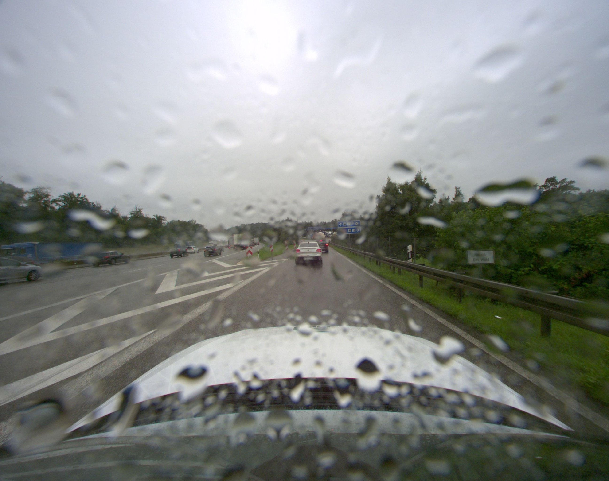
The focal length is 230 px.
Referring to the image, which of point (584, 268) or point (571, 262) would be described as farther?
point (571, 262)

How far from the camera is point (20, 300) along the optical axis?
7.43 meters

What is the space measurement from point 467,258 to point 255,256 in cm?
2038

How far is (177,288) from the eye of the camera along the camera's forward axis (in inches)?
312

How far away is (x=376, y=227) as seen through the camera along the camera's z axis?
2010 centimetres

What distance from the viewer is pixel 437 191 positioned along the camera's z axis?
19.4 metres

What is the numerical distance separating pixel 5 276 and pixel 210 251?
18181 mm

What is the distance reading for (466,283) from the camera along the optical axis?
5.33 meters

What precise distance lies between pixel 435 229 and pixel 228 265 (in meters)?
12.8

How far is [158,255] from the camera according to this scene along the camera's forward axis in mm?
42570

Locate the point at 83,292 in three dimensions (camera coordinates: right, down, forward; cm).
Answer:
(-812, 192, 823)

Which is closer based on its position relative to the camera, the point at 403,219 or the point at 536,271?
the point at 536,271

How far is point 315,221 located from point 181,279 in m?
45.2

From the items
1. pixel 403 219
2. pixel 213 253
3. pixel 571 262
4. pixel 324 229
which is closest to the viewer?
pixel 571 262

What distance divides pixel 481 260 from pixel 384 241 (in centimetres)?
1356

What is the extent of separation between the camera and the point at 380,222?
22.1m

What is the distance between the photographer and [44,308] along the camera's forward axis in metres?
6.02

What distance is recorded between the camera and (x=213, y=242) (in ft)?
100

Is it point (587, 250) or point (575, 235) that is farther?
point (575, 235)

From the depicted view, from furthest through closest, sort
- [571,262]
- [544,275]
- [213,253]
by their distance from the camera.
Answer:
[213,253]
[544,275]
[571,262]

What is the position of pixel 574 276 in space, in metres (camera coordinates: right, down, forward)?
(5.44, 0.76, 4.67)

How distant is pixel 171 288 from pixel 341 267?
847cm

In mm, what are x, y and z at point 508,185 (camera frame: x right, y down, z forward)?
(4532, -1202, 5165)
